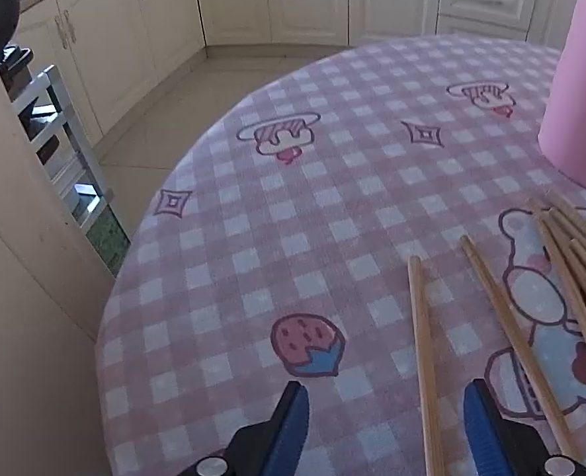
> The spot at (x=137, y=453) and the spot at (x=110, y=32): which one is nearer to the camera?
The spot at (x=137, y=453).
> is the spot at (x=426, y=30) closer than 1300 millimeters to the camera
No.
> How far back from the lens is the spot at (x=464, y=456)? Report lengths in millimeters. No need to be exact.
116 millimeters.
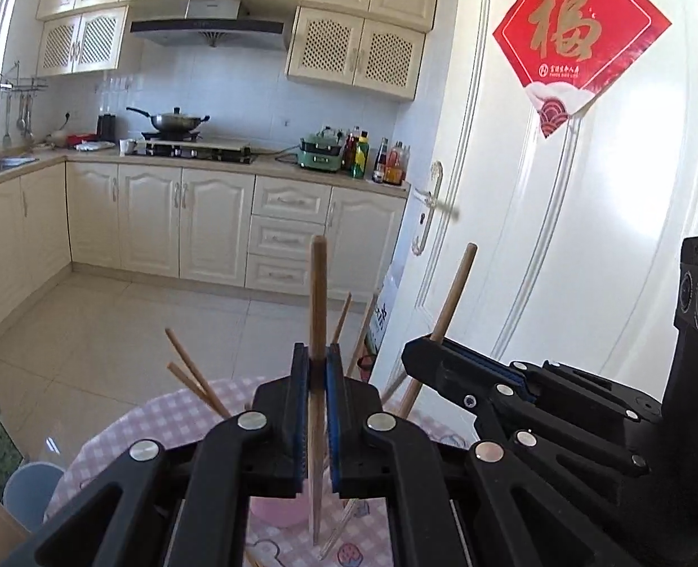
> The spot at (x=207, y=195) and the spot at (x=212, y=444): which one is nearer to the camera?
The spot at (x=212, y=444).
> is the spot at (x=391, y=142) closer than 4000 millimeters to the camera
Yes.
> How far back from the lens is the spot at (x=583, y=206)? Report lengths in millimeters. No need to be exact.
431 millimeters.
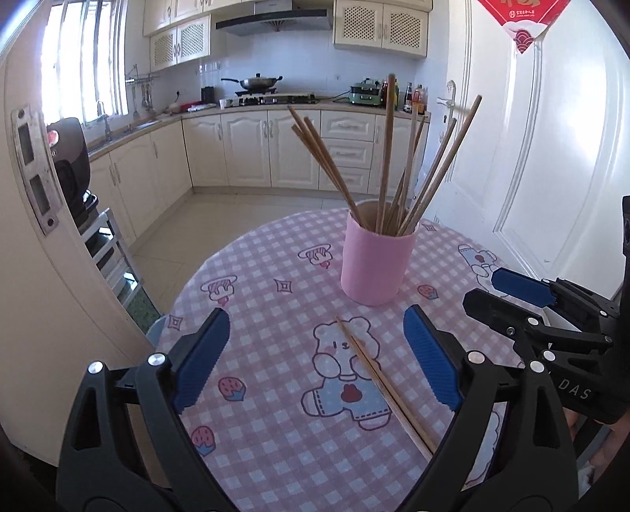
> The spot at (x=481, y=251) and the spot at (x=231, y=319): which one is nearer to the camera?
The spot at (x=231, y=319).
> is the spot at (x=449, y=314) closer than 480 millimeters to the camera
Yes.
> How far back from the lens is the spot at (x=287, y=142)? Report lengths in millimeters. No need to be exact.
1748 millimeters.
